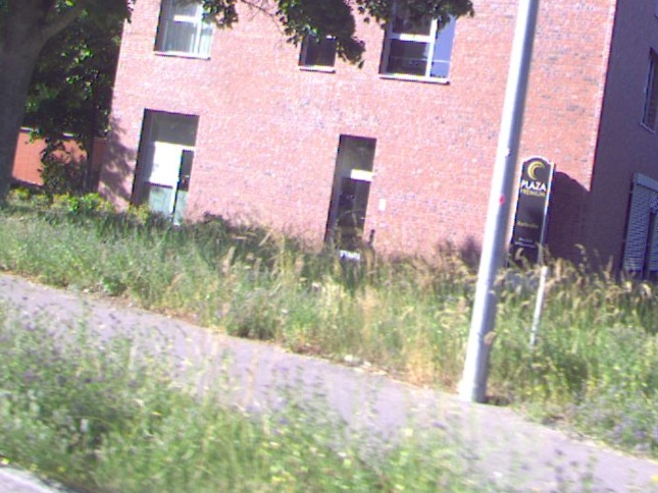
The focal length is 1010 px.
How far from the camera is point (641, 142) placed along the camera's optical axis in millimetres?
27654

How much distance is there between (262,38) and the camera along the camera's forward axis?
28253 millimetres

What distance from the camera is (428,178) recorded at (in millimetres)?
25663

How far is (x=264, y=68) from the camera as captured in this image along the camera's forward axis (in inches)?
1111

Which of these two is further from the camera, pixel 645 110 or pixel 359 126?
pixel 645 110

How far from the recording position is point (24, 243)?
12.1 meters

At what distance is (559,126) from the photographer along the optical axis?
23997mm

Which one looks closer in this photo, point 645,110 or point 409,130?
point 409,130

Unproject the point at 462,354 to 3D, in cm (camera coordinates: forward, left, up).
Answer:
(808, -109, -84)

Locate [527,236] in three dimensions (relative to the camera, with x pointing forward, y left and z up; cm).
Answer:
(2380, -478, 22)

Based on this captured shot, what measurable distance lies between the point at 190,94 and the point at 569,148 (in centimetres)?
1139

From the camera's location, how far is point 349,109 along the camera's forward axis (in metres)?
26.9

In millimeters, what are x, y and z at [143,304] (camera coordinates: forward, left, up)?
(9786, 1725, -509)

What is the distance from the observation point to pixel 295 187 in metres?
27.6

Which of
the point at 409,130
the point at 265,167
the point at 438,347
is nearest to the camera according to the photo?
the point at 438,347

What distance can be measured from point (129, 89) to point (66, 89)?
8030mm

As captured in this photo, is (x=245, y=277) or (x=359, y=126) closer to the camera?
(x=245, y=277)

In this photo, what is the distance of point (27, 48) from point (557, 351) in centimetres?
856

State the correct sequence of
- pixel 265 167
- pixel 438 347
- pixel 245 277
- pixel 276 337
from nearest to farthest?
pixel 438 347, pixel 276 337, pixel 245 277, pixel 265 167

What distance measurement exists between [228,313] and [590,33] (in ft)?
56.5

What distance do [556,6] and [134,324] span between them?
58.9 feet

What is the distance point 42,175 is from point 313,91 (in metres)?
17.7

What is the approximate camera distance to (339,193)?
2723 centimetres
